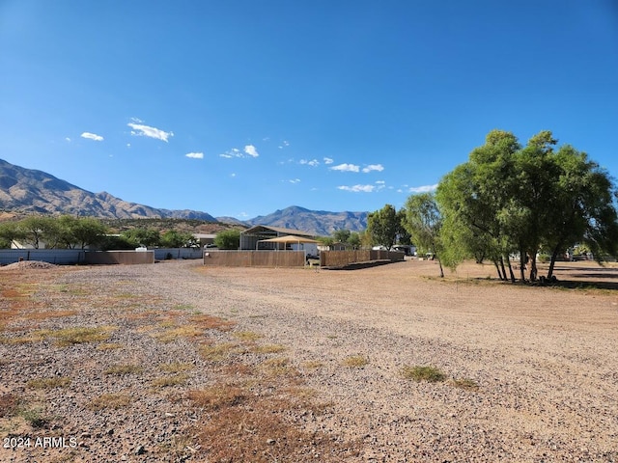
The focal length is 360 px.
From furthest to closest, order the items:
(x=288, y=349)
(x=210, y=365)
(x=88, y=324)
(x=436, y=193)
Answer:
(x=436, y=193) → (x=88, y=324) → (x=288, y=349) → (x=210, y=365)

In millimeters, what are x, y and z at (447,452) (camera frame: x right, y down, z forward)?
(1318, 2107, 3457)

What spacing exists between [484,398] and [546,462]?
56.0 inches

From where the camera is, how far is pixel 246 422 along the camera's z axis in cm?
396

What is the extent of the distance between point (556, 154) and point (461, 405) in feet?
72.3

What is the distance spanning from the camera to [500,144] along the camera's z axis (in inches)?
875

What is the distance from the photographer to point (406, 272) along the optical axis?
3369 centimetres

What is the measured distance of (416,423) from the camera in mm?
4031

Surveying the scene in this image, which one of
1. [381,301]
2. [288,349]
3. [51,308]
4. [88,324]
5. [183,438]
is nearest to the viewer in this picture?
[183,438]

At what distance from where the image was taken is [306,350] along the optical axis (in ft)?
22.8

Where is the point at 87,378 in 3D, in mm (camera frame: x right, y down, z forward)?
(-3210, 2133, 5266)

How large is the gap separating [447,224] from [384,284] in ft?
18.9

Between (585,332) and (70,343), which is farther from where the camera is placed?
(585,332)

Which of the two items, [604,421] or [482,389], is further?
[482,389]

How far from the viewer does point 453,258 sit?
24.1 metres

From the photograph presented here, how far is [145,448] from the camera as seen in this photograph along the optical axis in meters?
3.44

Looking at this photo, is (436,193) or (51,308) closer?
(51,308)

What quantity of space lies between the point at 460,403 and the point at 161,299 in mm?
12099

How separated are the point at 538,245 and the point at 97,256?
4576cm

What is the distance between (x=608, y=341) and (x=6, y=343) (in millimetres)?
12551

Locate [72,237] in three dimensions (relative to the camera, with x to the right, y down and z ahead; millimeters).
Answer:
(-33102, 880, 50969)

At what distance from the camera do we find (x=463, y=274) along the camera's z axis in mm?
32281

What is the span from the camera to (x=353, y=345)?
743 centimetres
